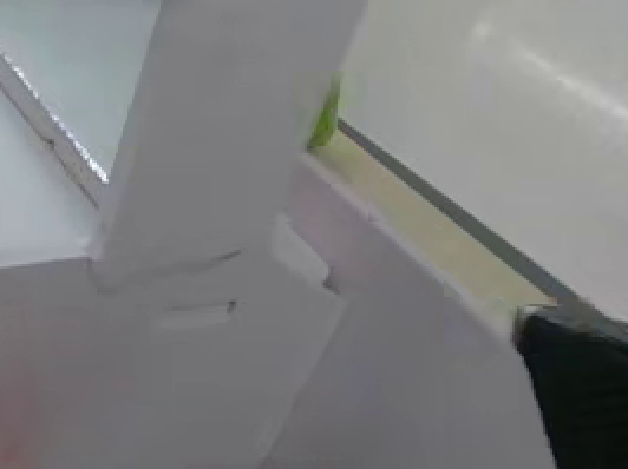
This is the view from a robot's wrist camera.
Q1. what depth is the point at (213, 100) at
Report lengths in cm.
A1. Approximately 16.0 cm.

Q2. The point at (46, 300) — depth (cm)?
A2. Approximately 16.4 cm.

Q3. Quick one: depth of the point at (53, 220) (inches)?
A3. Approximately 7.0 in.

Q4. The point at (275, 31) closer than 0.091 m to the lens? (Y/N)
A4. N.

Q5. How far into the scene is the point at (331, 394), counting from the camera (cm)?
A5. Approximately 21.6 cm.

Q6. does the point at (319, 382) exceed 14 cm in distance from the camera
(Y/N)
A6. Y.

